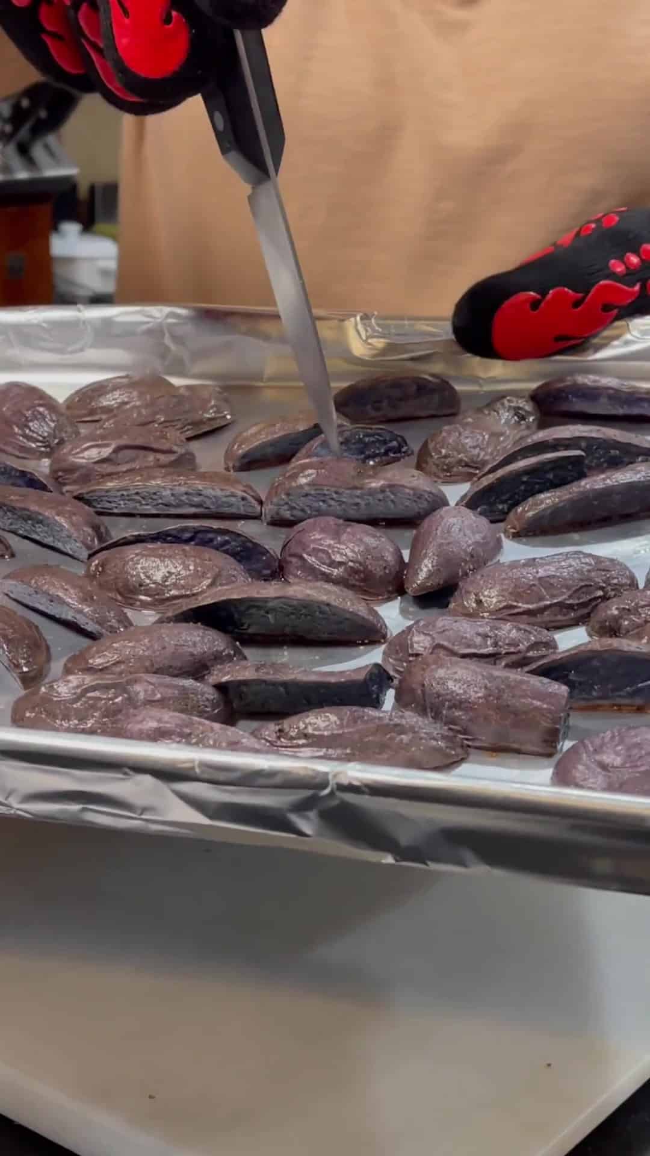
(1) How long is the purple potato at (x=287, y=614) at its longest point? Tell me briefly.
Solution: 2.5 inches end to end.
